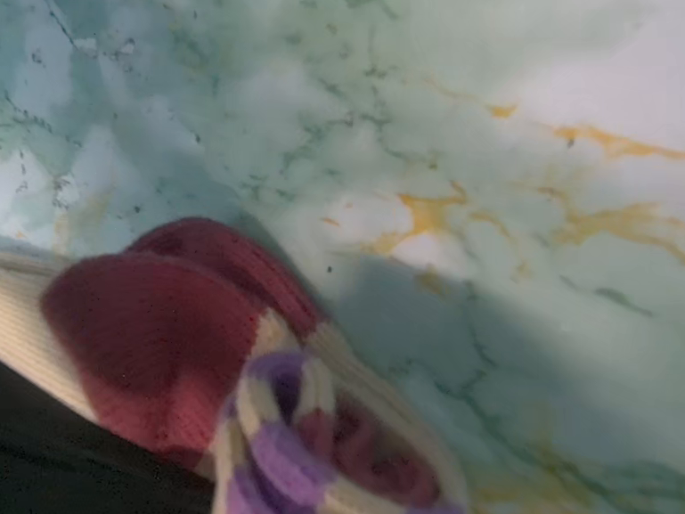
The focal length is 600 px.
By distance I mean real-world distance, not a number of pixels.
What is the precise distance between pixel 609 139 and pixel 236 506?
68mm

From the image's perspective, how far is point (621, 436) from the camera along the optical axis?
0.08 meters

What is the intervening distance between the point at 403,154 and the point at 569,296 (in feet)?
0.11

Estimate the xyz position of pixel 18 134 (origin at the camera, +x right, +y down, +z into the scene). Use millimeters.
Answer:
(-96, -33, 174)

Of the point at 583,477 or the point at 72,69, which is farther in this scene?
the point at 72,69

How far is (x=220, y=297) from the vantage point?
0.373 feet

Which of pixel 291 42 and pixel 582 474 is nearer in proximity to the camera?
pixel 582 474

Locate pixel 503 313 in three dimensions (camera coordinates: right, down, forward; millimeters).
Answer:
(25, 9, 94)

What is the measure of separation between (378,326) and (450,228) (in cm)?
2.1

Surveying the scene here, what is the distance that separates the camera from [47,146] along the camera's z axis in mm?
165

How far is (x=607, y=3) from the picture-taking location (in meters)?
0.09

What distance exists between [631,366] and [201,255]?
7.9cm

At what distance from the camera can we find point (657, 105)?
0.08 m

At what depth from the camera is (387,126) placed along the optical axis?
4.12 inches

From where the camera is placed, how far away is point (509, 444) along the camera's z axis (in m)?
0.09

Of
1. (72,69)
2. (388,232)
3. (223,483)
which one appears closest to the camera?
(223,483)

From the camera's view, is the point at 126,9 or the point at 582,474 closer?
the point at 582,474

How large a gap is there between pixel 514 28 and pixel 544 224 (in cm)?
2.8

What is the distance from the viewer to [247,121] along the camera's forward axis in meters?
0.12

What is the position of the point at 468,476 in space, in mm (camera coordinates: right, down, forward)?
(21, 34, 97)

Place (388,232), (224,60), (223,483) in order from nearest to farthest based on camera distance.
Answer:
(223,483) < (388,232) < (224,60)

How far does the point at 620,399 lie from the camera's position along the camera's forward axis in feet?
0.28
